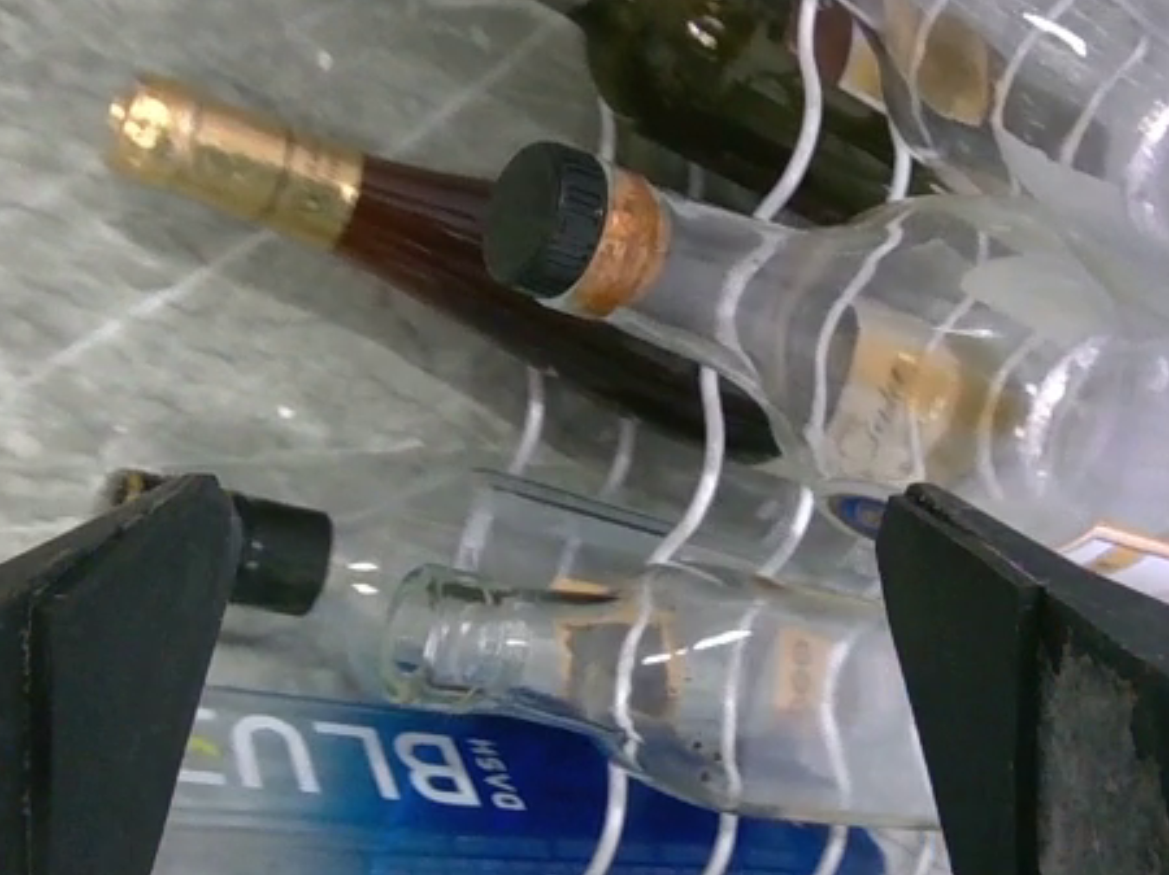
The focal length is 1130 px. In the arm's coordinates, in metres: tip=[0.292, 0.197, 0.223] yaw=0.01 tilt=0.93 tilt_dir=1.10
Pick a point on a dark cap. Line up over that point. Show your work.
Dark cap: at (281, 528)
Where the gripper would land: (202, 384)
Error right in the image ≈ 0.007 m
Error up in the image ≈ -0.033 m
Image right, in the arm's axes = (cos(yaw), sin(yaw)) = (cos(0.01), sin(0.01)) = (1.000, 0.010)
Image up, in the arm's axes = (-sin(yaw), cos(yaw)) = (-0.010, 1.000)
Move = error right * image right + error up * image up = 0.007 * (1.000, 0.010) + (-0.033) * (-0.010, 1.000) = (0.007, -0.033) m
New position = tip + move = (0.292, 0.197) + (0.007, -0.033) = (0.299, 0.164) m
Distance to move = sqrt(0.007^2 + (-0.033)^2) = 0.034 m
Lined up to begin with (within 0.02 m)? 0.034 >= 0.02, so no
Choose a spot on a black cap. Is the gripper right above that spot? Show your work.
Black cap: at (549, 190)
Where the gripper would land: (202, 384)
Error right in the image ≈ 0.026 m
Error up in the image ≈ 0.046 m
Image right, in the arm's axes = (cos(yaw), sin(yaw)) = (cos(0.01), sin(0.01)) = (1.000, 0.010)
Image up, in the arm's axes = (-sin(yaw), cos(yaw)) = (-0.010, 1.000)
Move = error right * image right + error up * image up = 0.026 * (1.000, 0.010) + 0.046 * (-0.010, 1.000) = (0.026, 0.046) m
New position = tip + move = (0.292, 0.197) + (0.026, 0.046) = (0.318, 0.243) m
Distance to move = sqrt(0.026^2 + 0.046^2) = 0.053 m
Lined up (within 0.02 m)? 0.053 >= 0.02, so no
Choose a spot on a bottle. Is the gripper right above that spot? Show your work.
Bottle: at (388, 214)
Where the gripper would land: (202, 384)
Error right in the image ≈ 0.041 m
Error up in the image ≈ 0.049 m
Image right, in the arm's axes = (cos(yaw), sin(yaw)) = (cos(0.01), sin(0.01)) = (1.000, 0.010)
Image up, in the arm's axes = (-sin(yaw), cos(yaw)) = (-0.010, 1.000)
Move = error right * image right + error up * image up = 0.041 * (1.000, 0.010) + 0.049 * (-0.010, 1.000) = (0.041, 0.049) m
New position = tip + move = (0.292, 0.197) + (0.041, 0.049) = (0.333, 0.246) m
Distance to move = sqrt(0.041^2 + 0.049^2) = 0.064 m
Lined up (within 0.02 m)? 0.064 >= 0.02, so no
